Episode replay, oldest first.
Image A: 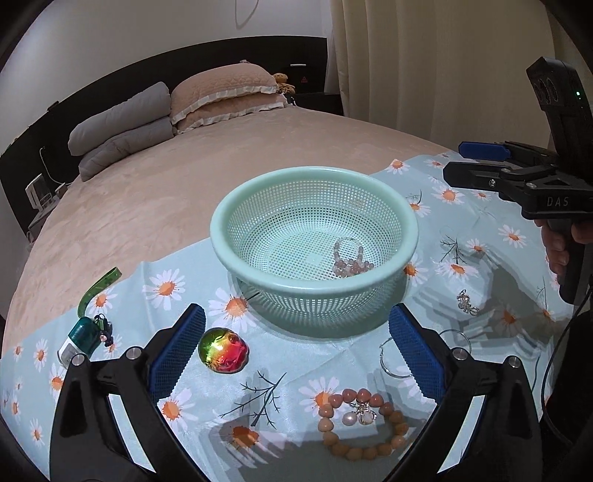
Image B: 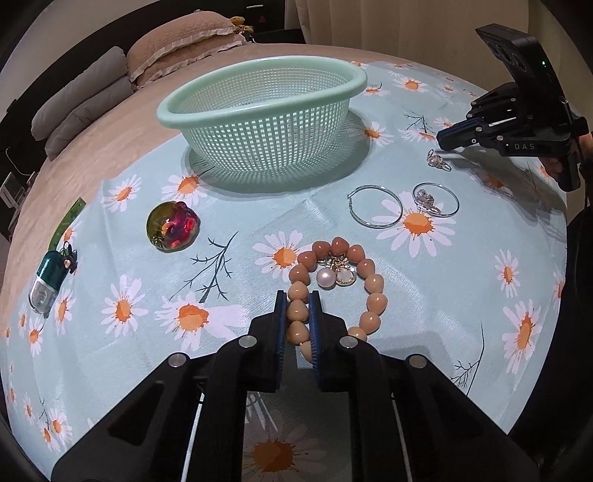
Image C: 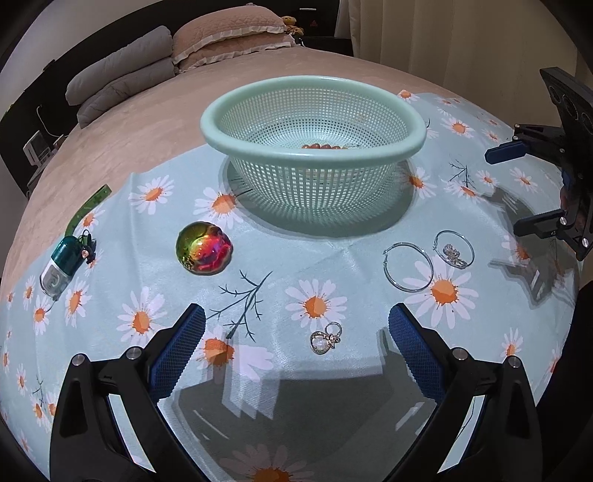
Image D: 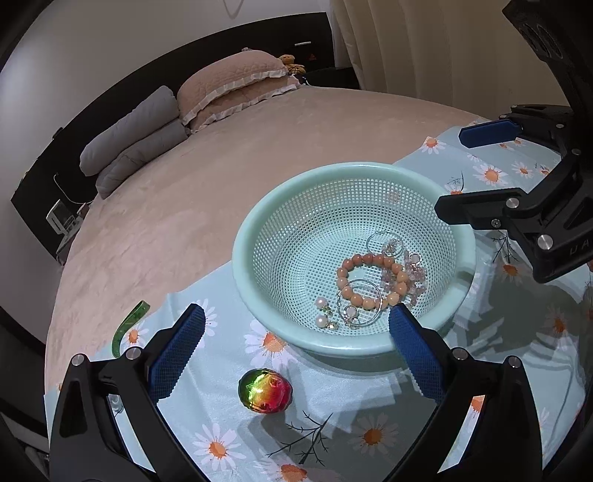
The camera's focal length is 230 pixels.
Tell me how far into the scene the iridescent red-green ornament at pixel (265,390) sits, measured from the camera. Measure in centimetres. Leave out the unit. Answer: 15.9
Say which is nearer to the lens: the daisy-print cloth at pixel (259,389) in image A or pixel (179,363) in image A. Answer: pixel (179,363) in image A
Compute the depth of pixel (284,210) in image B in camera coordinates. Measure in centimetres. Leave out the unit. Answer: 17.5
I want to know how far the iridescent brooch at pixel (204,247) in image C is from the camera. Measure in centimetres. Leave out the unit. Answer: 16.3
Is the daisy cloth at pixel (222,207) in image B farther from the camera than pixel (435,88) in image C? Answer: No.
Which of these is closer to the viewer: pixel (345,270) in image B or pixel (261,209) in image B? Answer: pixel (345,270) in image B
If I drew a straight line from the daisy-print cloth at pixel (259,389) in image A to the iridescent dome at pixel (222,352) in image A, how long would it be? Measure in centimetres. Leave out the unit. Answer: 4.6
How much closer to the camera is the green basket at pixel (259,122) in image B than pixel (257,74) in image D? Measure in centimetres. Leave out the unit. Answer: 84.8
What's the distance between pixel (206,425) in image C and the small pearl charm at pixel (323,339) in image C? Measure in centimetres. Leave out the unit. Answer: 9.9
